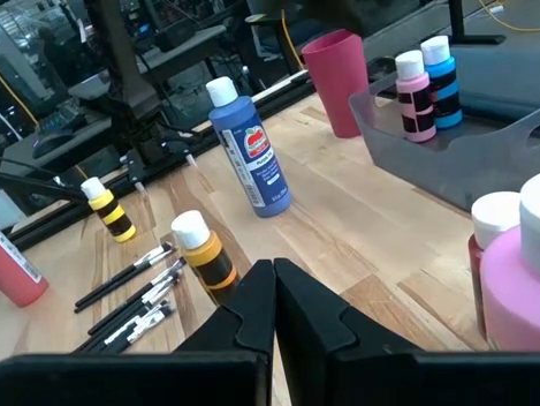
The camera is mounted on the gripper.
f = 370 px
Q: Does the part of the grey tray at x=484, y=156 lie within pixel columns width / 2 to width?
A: Yes
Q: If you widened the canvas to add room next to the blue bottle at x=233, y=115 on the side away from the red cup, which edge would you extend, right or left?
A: Left
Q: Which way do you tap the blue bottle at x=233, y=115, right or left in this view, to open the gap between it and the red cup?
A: Left
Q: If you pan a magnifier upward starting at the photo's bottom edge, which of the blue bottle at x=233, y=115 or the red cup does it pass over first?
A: The blue bottle
